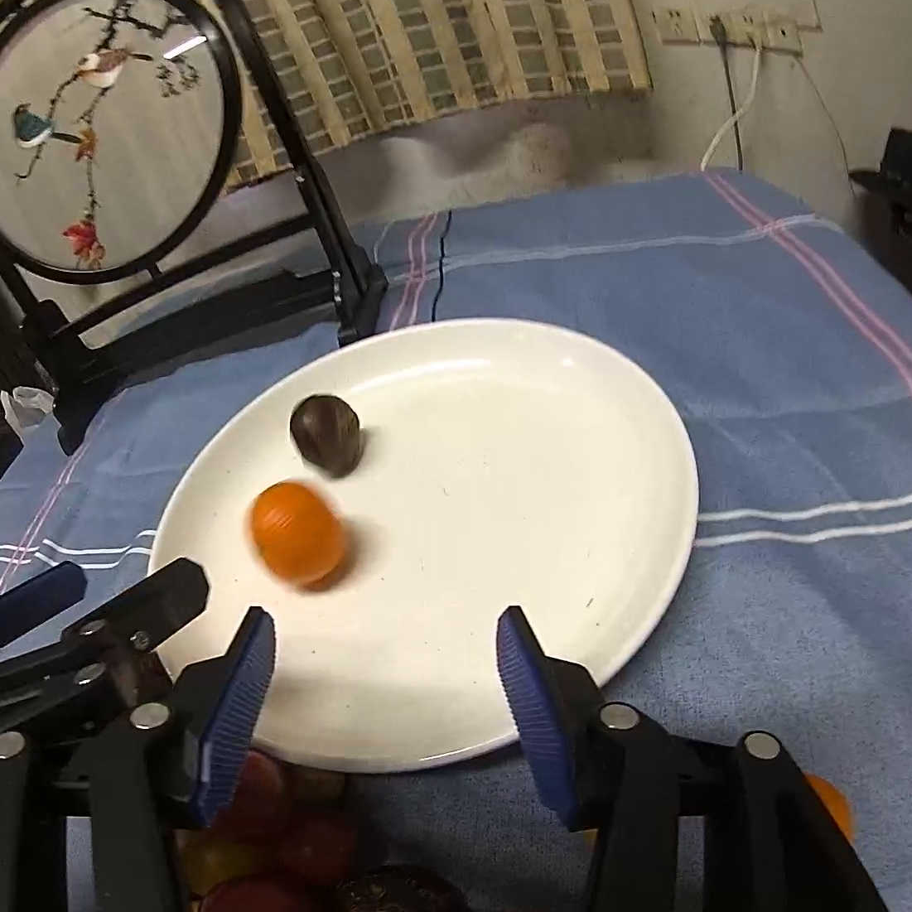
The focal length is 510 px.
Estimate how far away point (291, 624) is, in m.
0.22
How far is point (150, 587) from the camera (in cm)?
13.3
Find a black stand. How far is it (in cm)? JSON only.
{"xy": [94, 132], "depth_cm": 29.9}
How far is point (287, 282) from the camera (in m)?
0.40
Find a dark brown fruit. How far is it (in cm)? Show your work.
Location: (325, 435)
Edges: (309, 397), (349, 474)
Apparent size = √((349 − 309)² + (474 − 397)²) = 87 px
Actual size ≈ 4.6 cm
Depth = focal length × actual size / apparent size = 510 × 4.6 / 87 = 27.0 cm
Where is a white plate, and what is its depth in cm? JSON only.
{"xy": [550, 464], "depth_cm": 23.2}
